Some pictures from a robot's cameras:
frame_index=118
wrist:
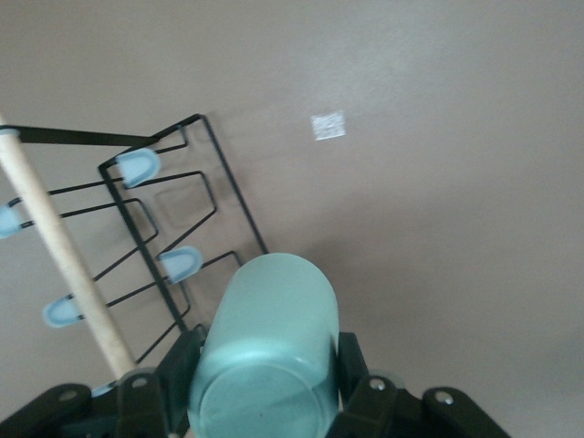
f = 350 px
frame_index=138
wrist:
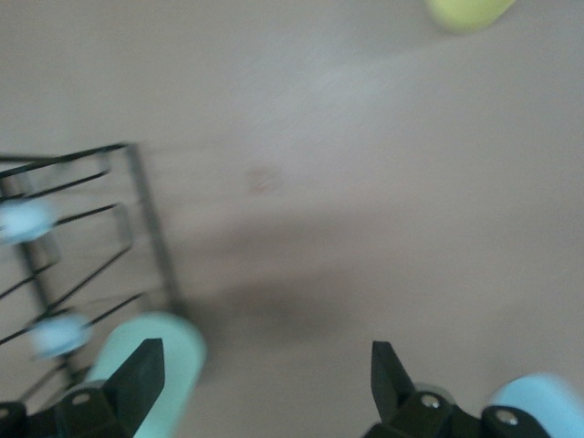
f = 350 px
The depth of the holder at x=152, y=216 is 13.2 inches.
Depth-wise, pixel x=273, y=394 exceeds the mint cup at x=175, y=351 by 3.1 inches.
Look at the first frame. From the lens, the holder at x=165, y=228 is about 15.2 inches away.
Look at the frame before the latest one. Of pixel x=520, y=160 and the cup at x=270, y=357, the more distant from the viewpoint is pixel x=520, y=160.
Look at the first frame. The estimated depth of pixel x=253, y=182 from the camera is 14.3 inches.
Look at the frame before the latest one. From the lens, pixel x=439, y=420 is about 3.8 inches away.
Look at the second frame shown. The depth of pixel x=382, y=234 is 13.2 inches.
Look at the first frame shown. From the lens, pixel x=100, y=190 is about 15.4 inches away.
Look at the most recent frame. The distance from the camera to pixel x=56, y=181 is 13.0 inches.
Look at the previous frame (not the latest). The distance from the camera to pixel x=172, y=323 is 16.1 inches.
